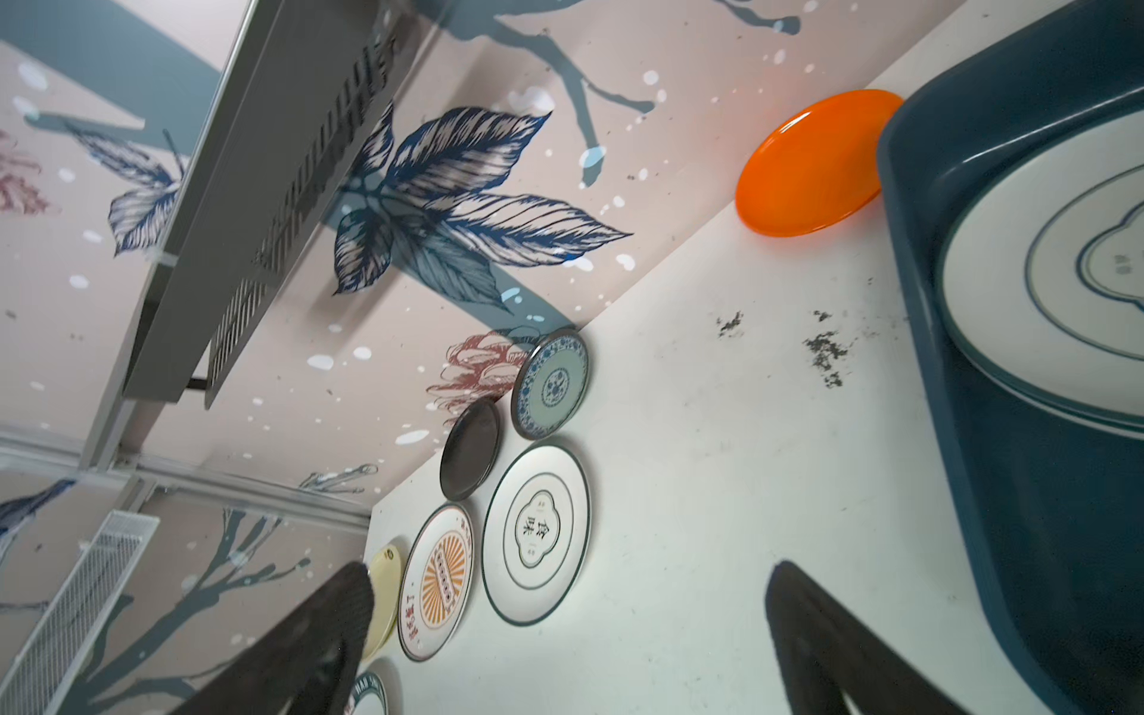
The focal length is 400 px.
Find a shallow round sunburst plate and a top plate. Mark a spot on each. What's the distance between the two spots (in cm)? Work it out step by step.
Shallow round sunburst plate: pixel (438, 569), depth ~ 56.6 cm
Top plate: pixel (550, 385), depth ~ 56.0 cm
Offset across the image ~ 29.0 cm
Depth offset = 56.6 - 56.0 = 0.6 cm
Distance = sqrt(offset across the image**2 + depth offset**2) = sqrt(29.0**2 + 0.6**2) = 29.0 cm
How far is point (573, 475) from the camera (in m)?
0.459
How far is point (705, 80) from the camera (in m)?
0.398
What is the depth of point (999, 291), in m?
0.235
